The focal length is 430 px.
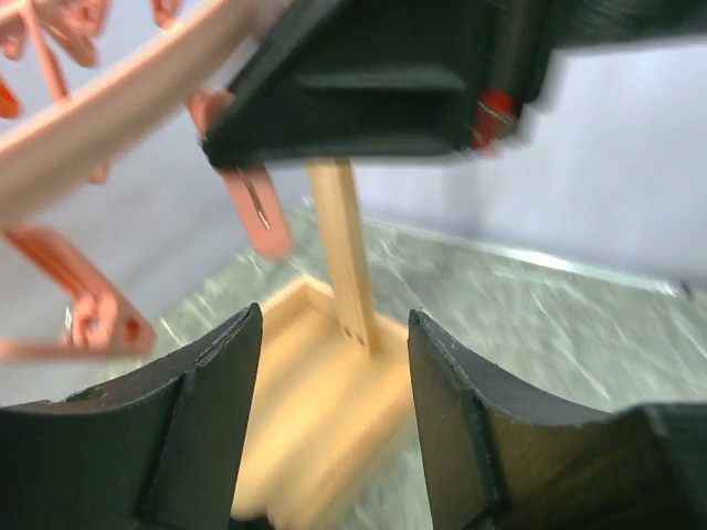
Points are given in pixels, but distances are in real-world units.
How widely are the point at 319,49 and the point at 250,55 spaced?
2.7cm

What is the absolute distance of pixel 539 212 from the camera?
645 mm

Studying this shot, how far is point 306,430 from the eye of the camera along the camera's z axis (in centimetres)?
45.9

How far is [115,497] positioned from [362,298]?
0.403 meters

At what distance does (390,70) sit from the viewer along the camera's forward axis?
121mm

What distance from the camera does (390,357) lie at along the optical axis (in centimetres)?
51.6

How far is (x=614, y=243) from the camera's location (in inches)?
24.10

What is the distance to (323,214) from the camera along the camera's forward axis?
41.5 cm

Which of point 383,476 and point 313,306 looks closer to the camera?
point 383,476

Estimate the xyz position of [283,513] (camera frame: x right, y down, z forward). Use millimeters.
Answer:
(-63, 228, 396)

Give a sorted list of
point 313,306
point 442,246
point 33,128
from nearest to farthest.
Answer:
point 33,128
point 313,306
point 442,246

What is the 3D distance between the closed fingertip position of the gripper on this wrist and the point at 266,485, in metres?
0.342

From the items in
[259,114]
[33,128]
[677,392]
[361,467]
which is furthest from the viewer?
[677,392]

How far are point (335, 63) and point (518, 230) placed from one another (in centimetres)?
62.3

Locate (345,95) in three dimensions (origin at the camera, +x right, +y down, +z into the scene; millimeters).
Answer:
(-2, -50, 126)

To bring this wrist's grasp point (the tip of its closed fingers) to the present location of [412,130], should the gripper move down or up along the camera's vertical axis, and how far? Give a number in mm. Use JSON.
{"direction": "up", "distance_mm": 60}

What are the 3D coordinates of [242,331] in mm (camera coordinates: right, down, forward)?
(-31, 18, 123)

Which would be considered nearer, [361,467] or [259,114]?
[259,114]

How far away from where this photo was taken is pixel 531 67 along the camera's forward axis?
0.123m

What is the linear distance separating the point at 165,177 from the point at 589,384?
587 millimetres

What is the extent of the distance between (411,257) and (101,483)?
623 mm

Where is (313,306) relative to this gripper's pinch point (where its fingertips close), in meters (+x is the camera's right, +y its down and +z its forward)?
(-0.047, 0.035, 0.444)

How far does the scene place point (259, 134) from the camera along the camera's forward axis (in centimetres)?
12.7

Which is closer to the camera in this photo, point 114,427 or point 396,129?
point 114,427

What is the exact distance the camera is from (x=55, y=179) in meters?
0.105

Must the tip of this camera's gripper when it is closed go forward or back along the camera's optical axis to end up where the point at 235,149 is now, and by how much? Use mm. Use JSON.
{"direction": "back", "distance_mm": 21}

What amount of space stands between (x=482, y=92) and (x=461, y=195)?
59.6cm
